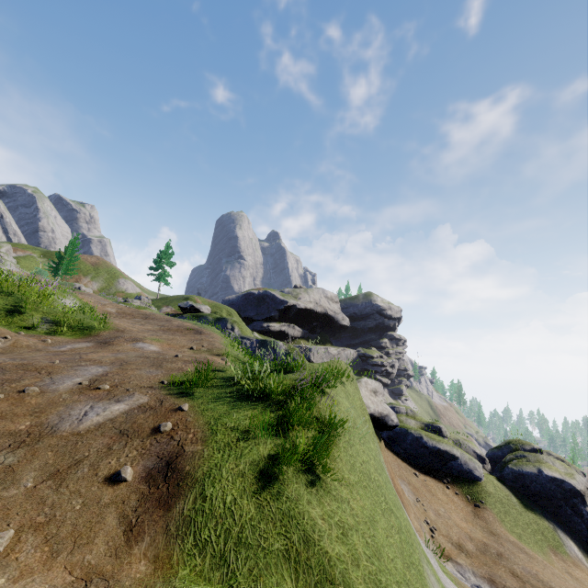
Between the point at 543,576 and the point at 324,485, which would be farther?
the point at 543,576

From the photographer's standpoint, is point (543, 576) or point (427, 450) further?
point (427, 450)

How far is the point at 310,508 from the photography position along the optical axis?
16.5 ft

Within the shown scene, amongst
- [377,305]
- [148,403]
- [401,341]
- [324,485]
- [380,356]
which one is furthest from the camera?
[401,341]

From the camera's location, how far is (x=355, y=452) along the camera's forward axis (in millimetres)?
7773

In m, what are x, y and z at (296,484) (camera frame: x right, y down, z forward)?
(0.04, 3.44, 5.30)

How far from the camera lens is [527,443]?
22.8 meters

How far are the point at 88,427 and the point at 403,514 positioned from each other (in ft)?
28.5

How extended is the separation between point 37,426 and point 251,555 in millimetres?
4447

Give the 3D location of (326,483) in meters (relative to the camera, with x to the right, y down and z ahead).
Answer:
(0.63, 3.69, 5.71)

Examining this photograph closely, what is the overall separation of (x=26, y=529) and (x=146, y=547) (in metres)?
1.46

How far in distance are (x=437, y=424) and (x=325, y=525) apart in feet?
72.1

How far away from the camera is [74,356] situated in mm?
10281

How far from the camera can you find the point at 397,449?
68.3ft

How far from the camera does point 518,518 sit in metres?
17.9

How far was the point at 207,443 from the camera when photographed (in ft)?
17.8

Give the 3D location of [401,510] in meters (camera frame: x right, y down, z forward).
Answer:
(3.11, 6.28, 8.54)

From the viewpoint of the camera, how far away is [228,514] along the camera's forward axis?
4.43m

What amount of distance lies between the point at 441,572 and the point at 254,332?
4133 centimetres

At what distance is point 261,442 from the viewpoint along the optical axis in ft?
18.9

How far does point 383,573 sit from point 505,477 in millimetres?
21828

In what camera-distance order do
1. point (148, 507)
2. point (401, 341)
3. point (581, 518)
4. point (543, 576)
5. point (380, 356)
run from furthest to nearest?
point (401, 341)
point (380, 356)
point (581, 518)
point (543, 576)
point (148, 507)

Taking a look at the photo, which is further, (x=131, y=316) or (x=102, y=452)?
(x=131, y=316)
